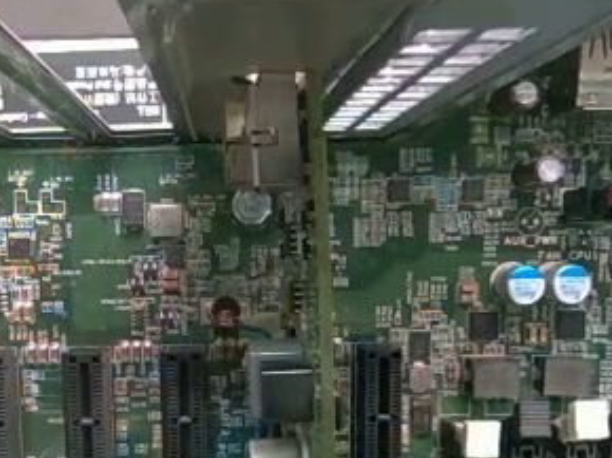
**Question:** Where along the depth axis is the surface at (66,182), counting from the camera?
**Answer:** It's about 17.3 cm away.

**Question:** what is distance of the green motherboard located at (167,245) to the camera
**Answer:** About 17.6 cm from the camera.

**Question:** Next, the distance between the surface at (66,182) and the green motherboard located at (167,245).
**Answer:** Just about 2.5 cm.

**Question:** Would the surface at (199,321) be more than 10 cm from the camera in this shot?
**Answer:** Yes.

